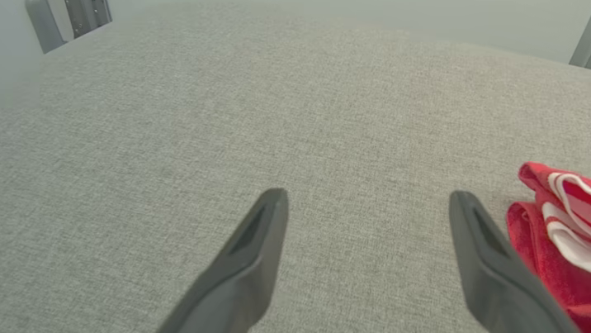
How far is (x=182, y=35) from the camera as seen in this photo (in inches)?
16.17

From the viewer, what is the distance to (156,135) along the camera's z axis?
0.912 feet

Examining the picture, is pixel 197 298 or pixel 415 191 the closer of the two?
pixel 197 298

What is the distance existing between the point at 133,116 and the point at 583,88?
39.3 centimetres

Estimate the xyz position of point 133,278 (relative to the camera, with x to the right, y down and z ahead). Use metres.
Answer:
(-0.076, 0.053, 0.202)

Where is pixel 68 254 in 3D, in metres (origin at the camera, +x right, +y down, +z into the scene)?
(-0.111, 0.044, 0.213)

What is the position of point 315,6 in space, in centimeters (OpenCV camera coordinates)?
(4.3, -31.4, 79.2)

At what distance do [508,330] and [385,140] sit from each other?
8.32 inches

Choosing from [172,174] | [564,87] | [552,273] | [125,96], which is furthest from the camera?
[564,87]

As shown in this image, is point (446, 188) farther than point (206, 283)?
Yes

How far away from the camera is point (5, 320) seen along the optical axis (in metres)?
0.19

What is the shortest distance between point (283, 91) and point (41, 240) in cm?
18.4

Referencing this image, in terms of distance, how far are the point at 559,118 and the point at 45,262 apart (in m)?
0.36

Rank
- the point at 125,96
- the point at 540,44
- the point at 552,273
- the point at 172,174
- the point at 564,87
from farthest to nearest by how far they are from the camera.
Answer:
1. the point at 540,44
2. the point at 564,87
3. the point at 125,96
4. the point at 172,174
5. the point at 552,273

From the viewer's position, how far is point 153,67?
35.4 cm

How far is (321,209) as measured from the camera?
0.23 meters

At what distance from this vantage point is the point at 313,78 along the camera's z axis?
33.5 cm

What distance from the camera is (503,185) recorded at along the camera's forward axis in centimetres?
23.8

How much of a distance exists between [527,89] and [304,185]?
23.9cm

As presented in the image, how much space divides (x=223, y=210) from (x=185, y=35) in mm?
242

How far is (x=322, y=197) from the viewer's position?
9.19 inches

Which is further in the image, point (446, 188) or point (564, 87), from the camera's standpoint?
point (564, 87)

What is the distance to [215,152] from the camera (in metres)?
0.26
